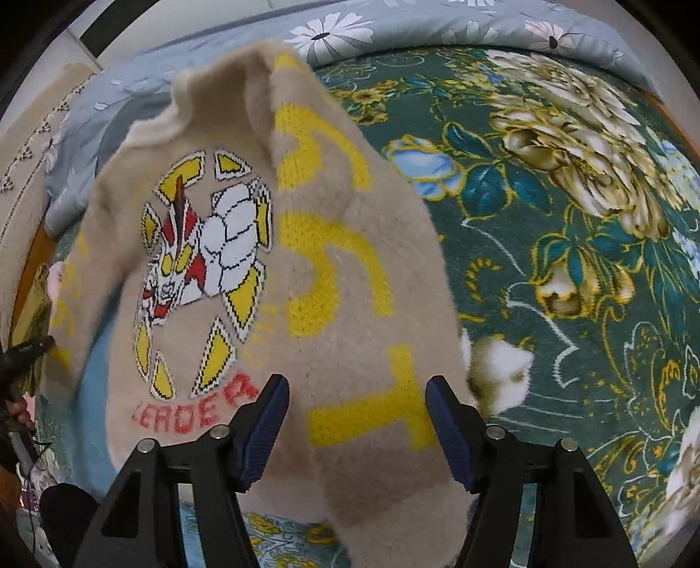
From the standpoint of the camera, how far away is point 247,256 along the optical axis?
0.194 meters

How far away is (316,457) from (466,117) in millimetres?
311

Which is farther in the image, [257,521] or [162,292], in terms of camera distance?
[162,292]

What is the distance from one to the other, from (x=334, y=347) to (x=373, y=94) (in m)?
0.314

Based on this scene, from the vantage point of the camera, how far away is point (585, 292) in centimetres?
13.9

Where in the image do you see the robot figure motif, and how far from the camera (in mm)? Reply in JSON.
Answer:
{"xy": [206, 262], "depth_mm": 207}

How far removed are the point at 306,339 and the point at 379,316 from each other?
0.037 meters

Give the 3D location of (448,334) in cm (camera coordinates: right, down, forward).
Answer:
(5.3, 1.6, 14.5)

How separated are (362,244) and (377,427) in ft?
0.279

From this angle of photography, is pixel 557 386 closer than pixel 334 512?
No

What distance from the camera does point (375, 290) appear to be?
126 millimetres

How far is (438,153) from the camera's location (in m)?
0.202

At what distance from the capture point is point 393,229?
0.145 meters

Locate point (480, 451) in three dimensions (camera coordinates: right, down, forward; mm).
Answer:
(38, 44, 67)

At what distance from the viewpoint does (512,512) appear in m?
0.040

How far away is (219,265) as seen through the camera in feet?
0.661

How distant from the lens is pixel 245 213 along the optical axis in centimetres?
20.7

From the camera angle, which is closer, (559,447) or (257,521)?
(559,447)
